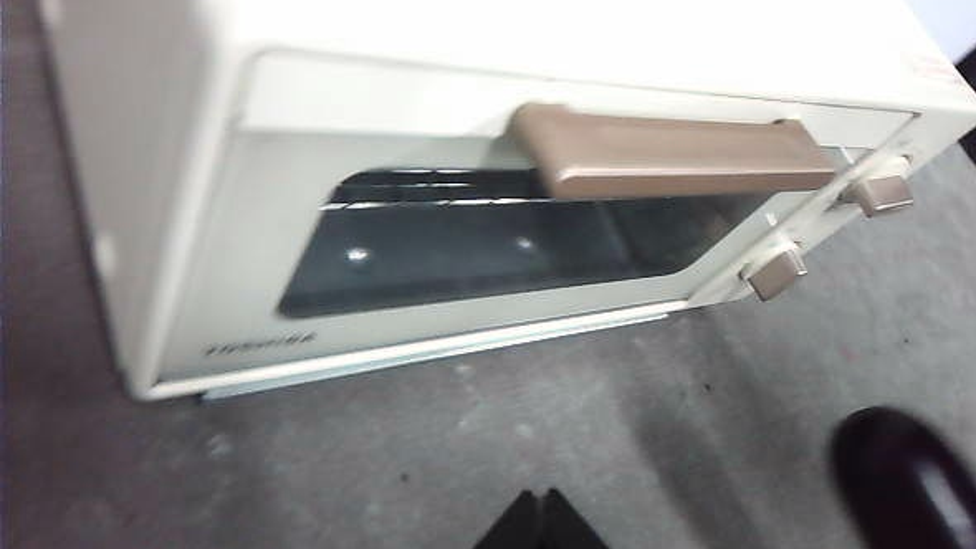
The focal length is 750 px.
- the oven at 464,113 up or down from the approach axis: up
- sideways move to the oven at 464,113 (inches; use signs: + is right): -0.9
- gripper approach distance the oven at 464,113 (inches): 4.2
